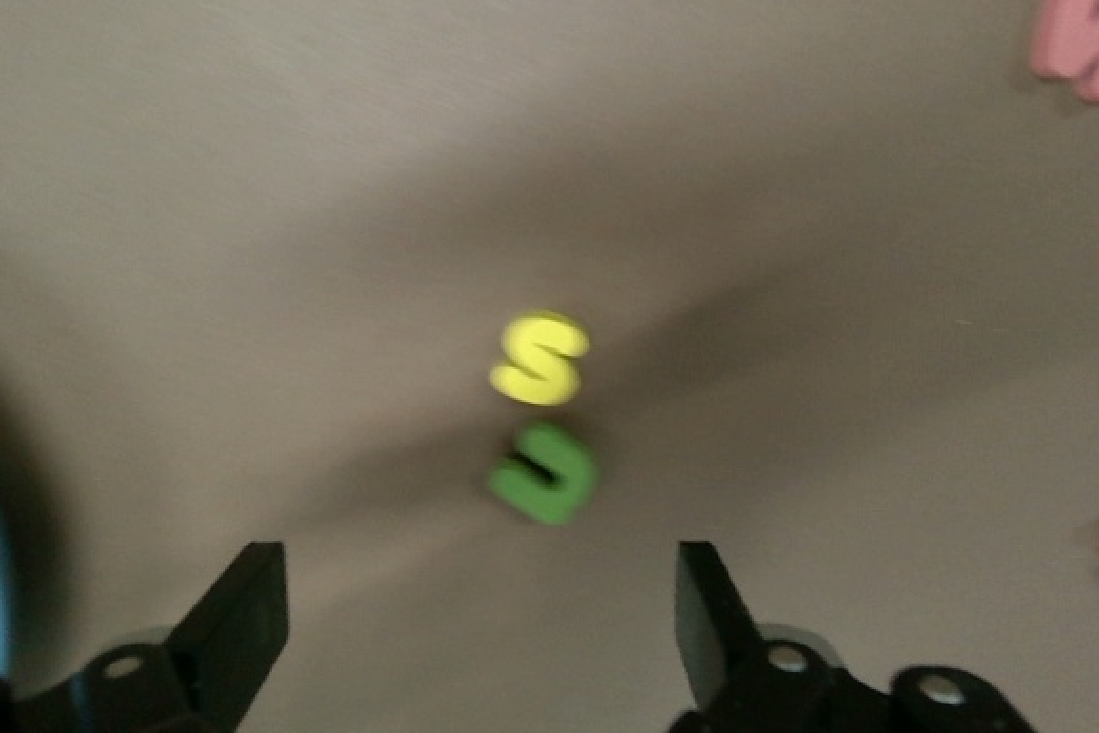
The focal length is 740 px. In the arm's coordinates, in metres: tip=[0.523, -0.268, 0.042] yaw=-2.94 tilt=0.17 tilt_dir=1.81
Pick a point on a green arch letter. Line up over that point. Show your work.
Green arch letter: at (545, 473)
Spot straight below the gripper: (490, 457)
Error right in the picture ≈ 0.015 m
Error up in the picture ≈ -0.005 m
Picture right, in the arm's axes = (cos(yaw), sin(yaw)) = (cos(-2.94), sin(-2.94)) = (-0.980, -0.200)
Picture up, in the arm's axes = (-sin(yaw), cos(yaw)) = (0.200, -0.980)
Move = error right × picture right + error up × picture up = 0.015 × (-0.980, -0.200) + (-0.005) × (0.200, -0.980) = (-0.016, 0.002) m
New position = tip + move = (0.523, -0.268) + (-0.016, 0.002) = (0.507, -0.266) m
Distance to move = √((-0.016)² + 0.002²) = 0.016 m
Already lined up (within 0.02 m)? 0.016 < 0.02, so yes
